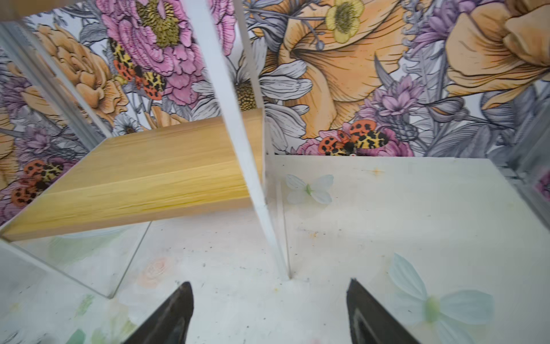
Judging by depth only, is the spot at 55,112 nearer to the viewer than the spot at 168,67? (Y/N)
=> N.
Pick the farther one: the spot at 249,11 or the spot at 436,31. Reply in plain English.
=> the spot at 249,11
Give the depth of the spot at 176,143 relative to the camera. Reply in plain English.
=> 28.3 cm.
